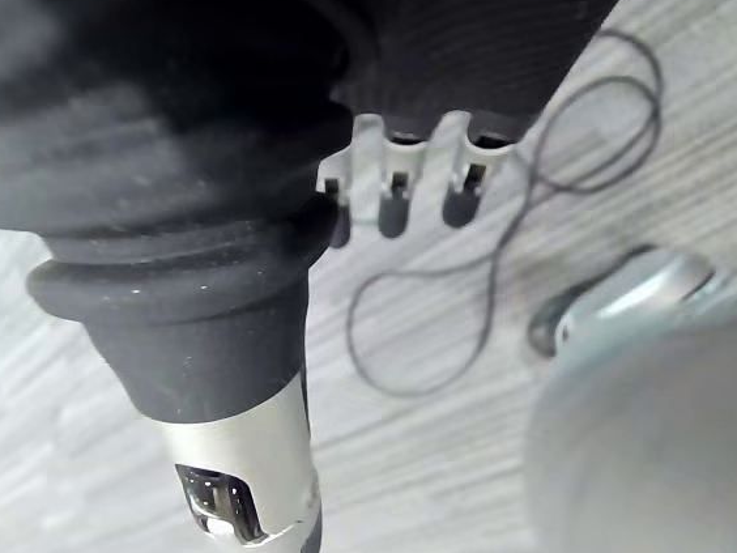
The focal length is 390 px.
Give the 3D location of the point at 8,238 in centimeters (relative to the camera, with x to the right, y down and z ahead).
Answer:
(-83.5, -8.7, 91.7)

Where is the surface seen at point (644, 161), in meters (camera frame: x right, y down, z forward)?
(0.321, -0.133, 0.459)

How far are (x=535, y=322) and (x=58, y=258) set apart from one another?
1.684ft

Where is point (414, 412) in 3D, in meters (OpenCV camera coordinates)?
(0.067, 0.197, 0.566)

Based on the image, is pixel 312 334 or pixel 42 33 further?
pixel 312 334

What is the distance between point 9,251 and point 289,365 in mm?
1173

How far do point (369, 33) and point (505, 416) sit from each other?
0.535 metres

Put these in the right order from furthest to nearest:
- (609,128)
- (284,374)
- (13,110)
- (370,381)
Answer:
(370,381), (609,128), (284,374), (13,110)

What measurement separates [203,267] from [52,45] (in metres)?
0.047

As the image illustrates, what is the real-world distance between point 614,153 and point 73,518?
124.9 centimetres

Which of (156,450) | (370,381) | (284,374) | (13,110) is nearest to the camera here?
(13,110)

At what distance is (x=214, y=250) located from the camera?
0.062 meters

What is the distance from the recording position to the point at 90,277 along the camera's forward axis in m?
0.064

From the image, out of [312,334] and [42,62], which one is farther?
[312,334]

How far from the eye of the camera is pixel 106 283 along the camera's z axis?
0.063m

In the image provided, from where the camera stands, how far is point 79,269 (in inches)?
2.57

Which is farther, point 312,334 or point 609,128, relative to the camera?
point 312,334

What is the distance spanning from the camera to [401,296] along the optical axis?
1.868ft

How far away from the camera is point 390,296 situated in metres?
0.575

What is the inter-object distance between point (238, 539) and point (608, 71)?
0.576 metres

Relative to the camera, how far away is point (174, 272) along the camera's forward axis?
0.062 m

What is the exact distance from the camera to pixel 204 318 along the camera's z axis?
66 millimetres

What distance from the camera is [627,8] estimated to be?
0.460m
